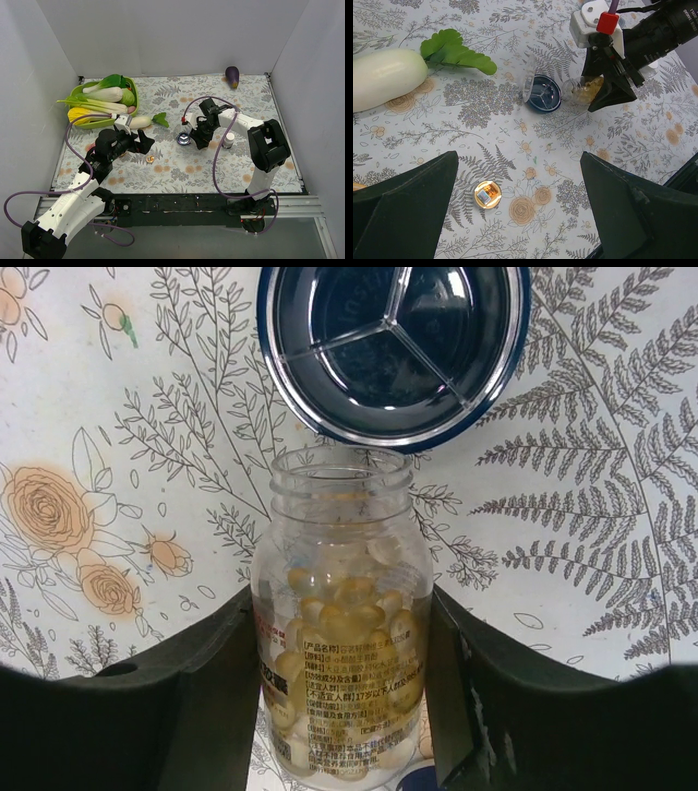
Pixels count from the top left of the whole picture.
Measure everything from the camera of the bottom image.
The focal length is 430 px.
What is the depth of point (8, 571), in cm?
19.8
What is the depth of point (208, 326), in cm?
14.0
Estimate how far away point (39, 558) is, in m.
0.192
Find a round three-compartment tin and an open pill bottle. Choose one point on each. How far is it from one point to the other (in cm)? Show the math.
Round three-compartment tin: pixel (393, 343), depth ≈ 12.6 cm
Open pill bottle: pixel (340, 638), depth ≈ 10.1 cm
Offset across the image ≈ 8.2 cm
Depth offset = 12.6 - 10.1 = 2.5 cm
Straight-line distance = sqrt(offset across the image^2 + depth offset^2) = sqrt(8.2^2 + 2.5^2) = 8.6 cm
